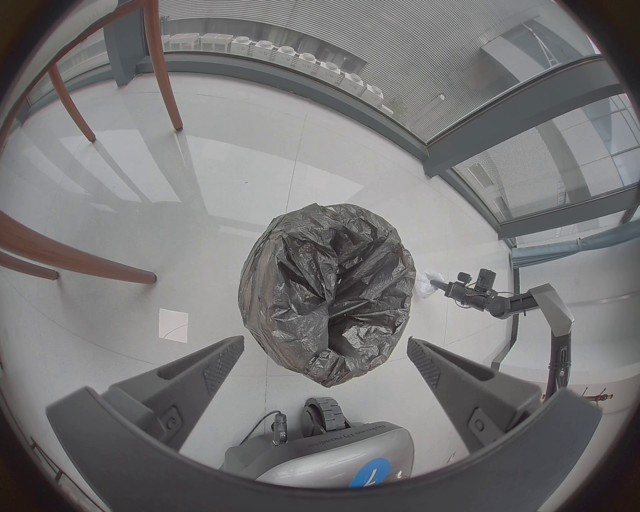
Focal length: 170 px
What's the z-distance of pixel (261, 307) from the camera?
178 mm

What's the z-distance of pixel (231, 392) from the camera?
308 mm

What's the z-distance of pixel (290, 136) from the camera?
450 mm

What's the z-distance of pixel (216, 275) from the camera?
345 mm

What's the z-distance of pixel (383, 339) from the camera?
225 mm

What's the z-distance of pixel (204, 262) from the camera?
337 mm

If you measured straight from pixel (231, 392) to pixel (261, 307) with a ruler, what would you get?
323 mm

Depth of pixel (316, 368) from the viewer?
177 mm

